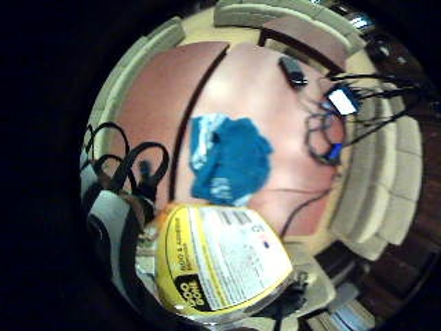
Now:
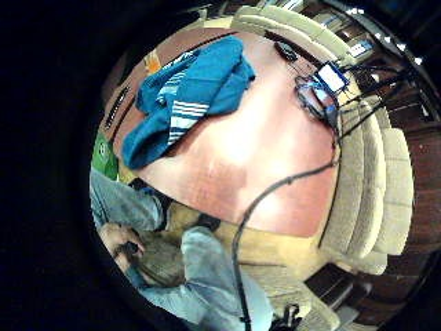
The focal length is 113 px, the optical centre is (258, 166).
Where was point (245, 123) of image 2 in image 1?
[272, 184]
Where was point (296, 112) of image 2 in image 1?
[308, 164]
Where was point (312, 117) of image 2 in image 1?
[319, 163]
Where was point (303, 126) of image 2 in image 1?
[312, 173]
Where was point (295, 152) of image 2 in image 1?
[304, 193]
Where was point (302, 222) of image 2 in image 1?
[308, 228]
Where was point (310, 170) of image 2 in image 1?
[314, 201]
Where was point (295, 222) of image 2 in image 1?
[303, 228]
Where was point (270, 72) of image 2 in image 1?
[286, 124]
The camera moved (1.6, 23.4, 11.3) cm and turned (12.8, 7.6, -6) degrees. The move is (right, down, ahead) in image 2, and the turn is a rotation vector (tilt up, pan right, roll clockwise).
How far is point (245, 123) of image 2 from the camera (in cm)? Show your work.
Same point in image 1: (272, 184)
Lens distortion: small
Without the rotation = (272, 184) rotated by (-12.8, -7.6, 6) degrees = (254, 212)
Shift in y = 212 − 123 = 89 px
Pixels from centre = 212 − 166 = 46 px
Depth = (focal length × move down − pixels from centre × move ahead) ÷ shift = (113 × 23.4 − 46 × 11.3) ÷ 89 = (2644.2 − 519.8) ÷ 89 = 2124.4 ÷ 89 = 23.9 cm
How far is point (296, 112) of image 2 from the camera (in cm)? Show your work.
Same point in image 1: (308, 164)
Lens distortion: too large to triangulate
Depth by eye ≈ 26.6 cm
